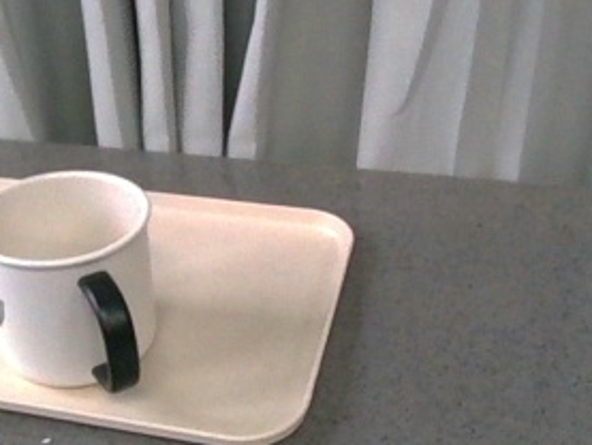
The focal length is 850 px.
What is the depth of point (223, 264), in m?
0.57
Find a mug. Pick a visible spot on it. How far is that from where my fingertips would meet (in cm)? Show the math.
Where the fingertips would meet: pixel (345, 441), depth ≈ 10.0 cm
Mug: pixel (60, 238), depth ≈ 49.4 cm
Forward = object depth - fingertip depth = 49.4 - 10.0 = 39.4 cm
Right of the fingertips ≈ -13.4 cm
Down from the fingertips ≈ -2.9 cm
Total distance = √(forward² + right² + down²) = √(39.4² + (-13.4)² + (-2.9)²) = 41.7 cm
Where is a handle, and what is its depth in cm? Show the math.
Pixel: (118, 373)
Edges: (102, 273), (120, 390)
Apparent size = √((120 - 102)² + (390 - 273)²) = 118 px
Physical size ≈ 6.0 cm
Distance = focal length × physical size / apparent size = 850 × 6.0 / 118 = 43.2 cm
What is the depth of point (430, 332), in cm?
50.5
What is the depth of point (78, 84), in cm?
71.7
